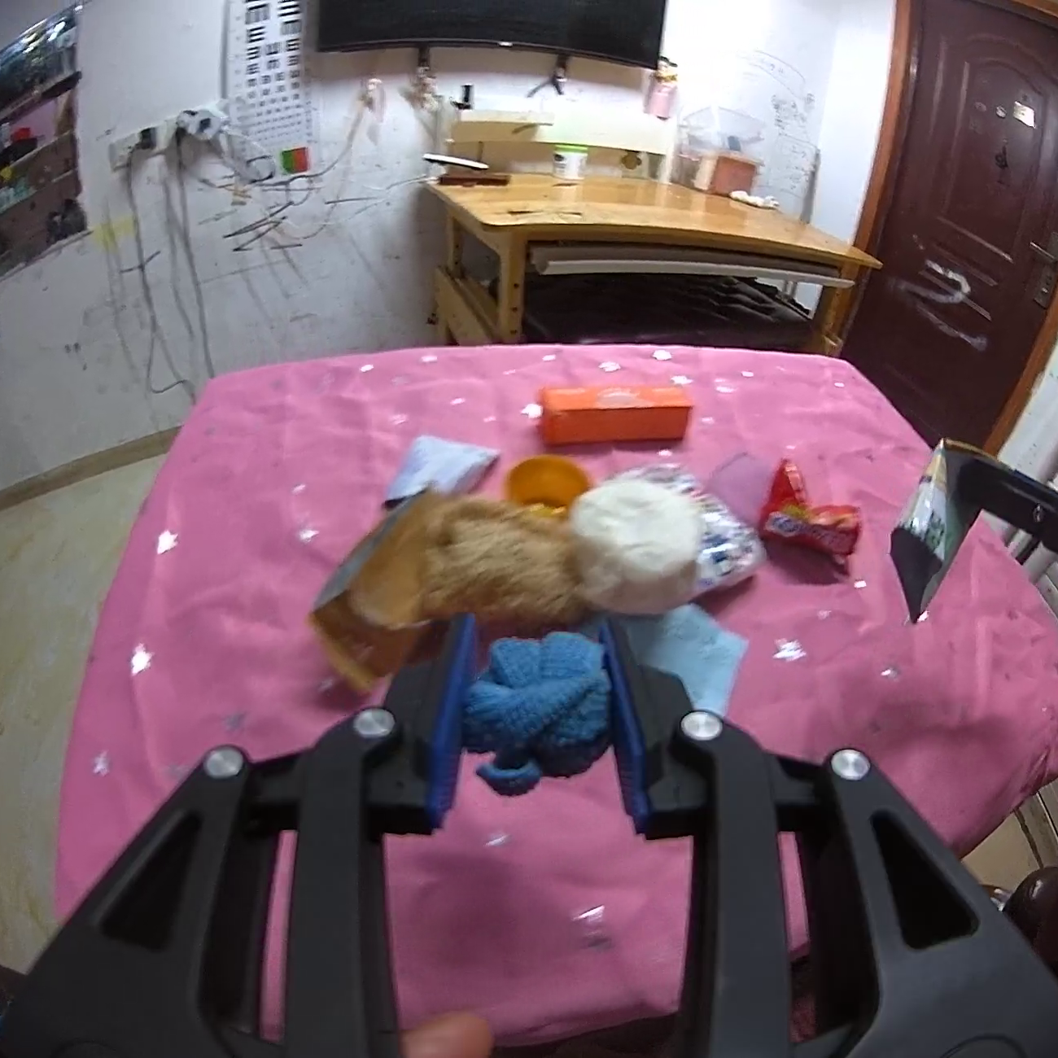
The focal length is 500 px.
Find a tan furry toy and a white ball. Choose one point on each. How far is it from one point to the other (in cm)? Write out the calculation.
Tan furry toy: pixel (494, 562), depth ≈ 17.6 cm
White ball: pixel (636, 544), depth ≈ 17.5 cm
Gap across the image ≈ 5.1 cm
Depth gap = 17.6 − 17.5 = 0.1 cm
Total distance = √(gap across the image² + depth gap²) = √(5.1² + 0.1²) = 5.1 cm
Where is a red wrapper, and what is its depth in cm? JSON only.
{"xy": [806, 513], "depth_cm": 22.6}
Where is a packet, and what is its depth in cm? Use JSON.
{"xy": [928, 530], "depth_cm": 12.1}
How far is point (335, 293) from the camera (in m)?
1.297
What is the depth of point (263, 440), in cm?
27.6
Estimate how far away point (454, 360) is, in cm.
35.0
